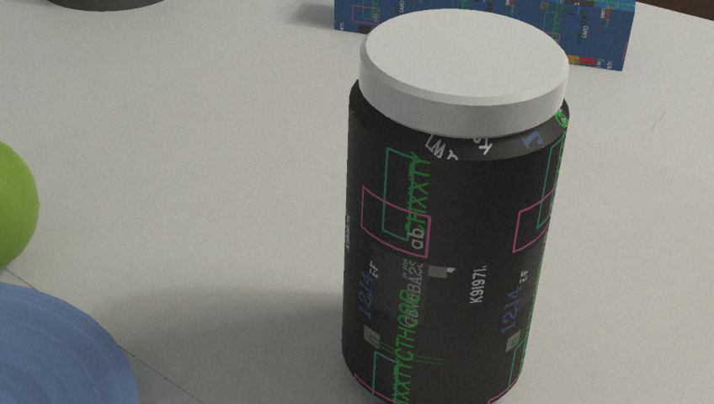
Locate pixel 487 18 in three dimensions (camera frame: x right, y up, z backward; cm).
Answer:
(4.7, 6.5, -33.2)

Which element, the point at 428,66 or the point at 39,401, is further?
the point at 39,401

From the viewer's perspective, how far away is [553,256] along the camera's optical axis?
0.452 meters

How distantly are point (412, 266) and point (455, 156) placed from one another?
0.156ft

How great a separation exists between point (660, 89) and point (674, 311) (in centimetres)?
22.0

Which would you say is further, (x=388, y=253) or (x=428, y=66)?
(x=388, y=253)

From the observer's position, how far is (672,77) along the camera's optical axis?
613mm

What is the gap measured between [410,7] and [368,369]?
33.5cm

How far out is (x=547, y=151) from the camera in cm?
30.3

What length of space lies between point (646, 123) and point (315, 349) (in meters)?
0.277

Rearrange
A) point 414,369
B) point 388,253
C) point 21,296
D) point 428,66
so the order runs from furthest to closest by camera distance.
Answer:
point 21,296 > point 414,369 > point 388,253 > point 428,66

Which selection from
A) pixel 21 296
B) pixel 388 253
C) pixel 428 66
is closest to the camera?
pixel 428 66

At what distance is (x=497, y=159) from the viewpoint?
0.962ft

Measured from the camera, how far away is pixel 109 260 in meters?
0.438

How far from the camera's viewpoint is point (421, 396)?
1.161 ft

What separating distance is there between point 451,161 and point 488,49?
4.5 centimetres

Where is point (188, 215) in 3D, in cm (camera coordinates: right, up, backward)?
(-8.5, -0.7, -47.0)

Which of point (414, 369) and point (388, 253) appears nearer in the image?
point (388, 253)

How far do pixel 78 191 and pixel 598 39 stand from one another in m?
0.341

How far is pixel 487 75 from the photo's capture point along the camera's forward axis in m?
0.296

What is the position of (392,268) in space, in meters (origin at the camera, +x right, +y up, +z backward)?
(0.012, -0.023, -0.325)

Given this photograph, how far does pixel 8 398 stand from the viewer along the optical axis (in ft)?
1.187

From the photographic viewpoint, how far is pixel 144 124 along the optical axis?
0.541m
